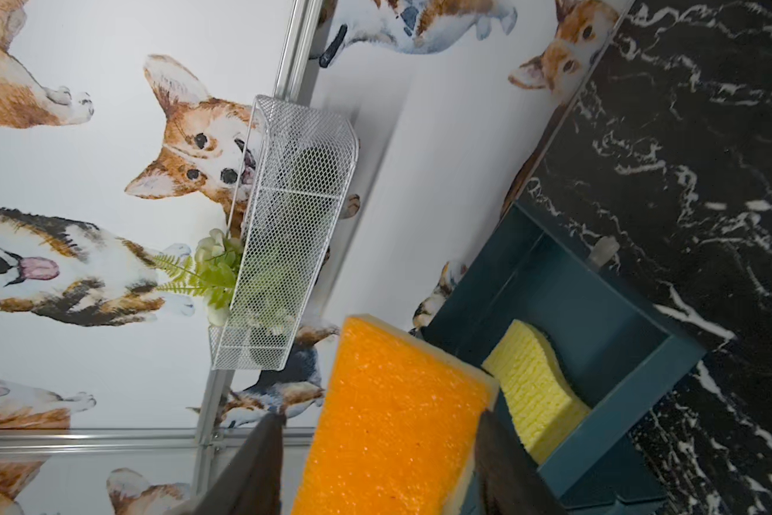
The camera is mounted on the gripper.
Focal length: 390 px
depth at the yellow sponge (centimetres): 35
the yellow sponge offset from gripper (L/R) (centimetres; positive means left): -15
